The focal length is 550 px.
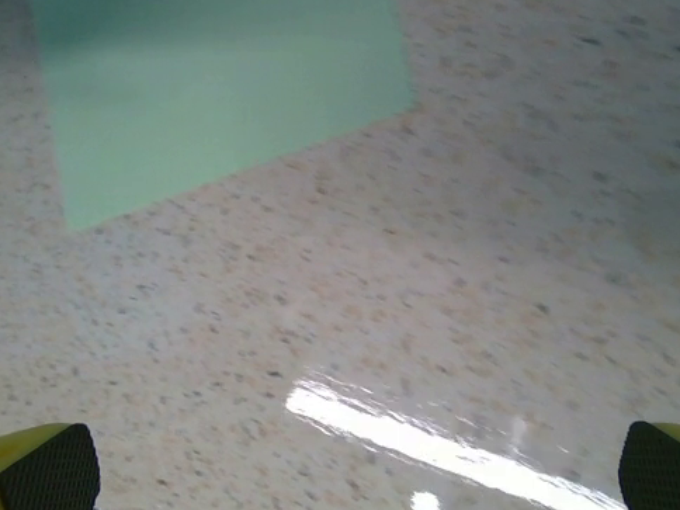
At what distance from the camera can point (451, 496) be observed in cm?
17.7

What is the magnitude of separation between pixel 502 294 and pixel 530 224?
0.074ft

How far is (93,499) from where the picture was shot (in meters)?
0.094

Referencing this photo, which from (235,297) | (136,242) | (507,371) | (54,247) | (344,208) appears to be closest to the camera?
(507,371)

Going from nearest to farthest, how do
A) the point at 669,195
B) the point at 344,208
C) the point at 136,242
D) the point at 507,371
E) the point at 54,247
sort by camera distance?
the point at 669,195 → the point at 507,371 → the point at 344,208 → the point at 136,242 → the point at 54,247

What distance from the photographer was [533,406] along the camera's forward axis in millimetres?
163

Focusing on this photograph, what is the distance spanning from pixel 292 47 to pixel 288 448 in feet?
0.492

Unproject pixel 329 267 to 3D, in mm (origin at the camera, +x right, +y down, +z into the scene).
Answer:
(-4, 4, 196)

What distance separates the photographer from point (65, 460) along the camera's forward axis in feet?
0.280

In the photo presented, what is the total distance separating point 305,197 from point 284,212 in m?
0.011

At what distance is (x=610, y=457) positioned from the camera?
0.153 metres

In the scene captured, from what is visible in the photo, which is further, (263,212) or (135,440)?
(135,440)

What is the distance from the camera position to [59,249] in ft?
0.909

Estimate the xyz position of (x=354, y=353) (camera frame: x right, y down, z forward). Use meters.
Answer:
(0.005, 0.034, 0.193)

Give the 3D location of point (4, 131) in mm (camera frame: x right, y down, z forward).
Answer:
(-181, -67, 297)

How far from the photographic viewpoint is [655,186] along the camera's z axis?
14.3cm

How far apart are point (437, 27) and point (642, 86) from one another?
2.48 inches

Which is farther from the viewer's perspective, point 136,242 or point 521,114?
point 136,242

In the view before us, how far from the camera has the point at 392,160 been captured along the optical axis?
18.2 cm

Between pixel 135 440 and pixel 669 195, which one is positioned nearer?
pixel 669 195

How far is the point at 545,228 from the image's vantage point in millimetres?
158

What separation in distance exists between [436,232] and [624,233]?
5.4cm

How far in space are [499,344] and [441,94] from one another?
8.0 centimetres
